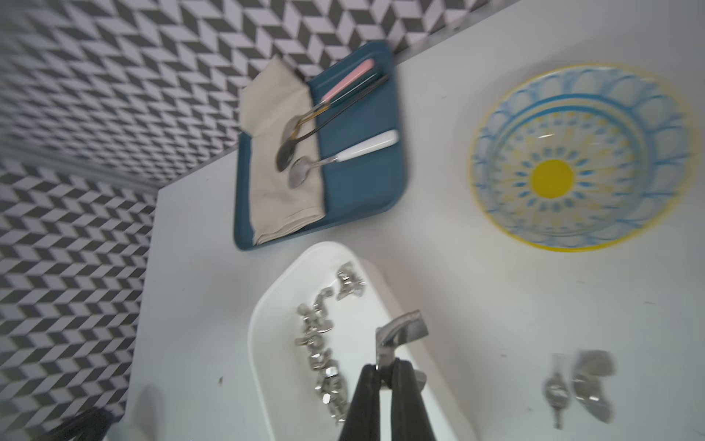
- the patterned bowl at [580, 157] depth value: 7.6 in
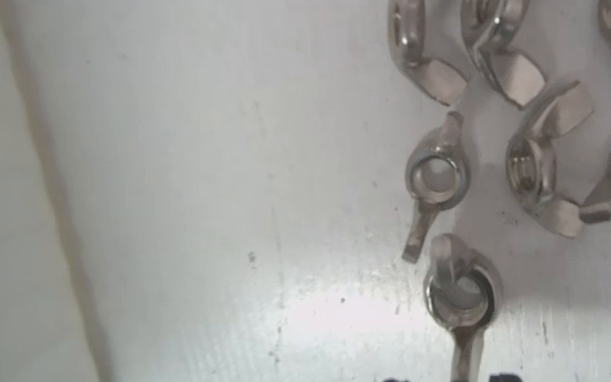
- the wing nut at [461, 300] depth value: 4.3 in
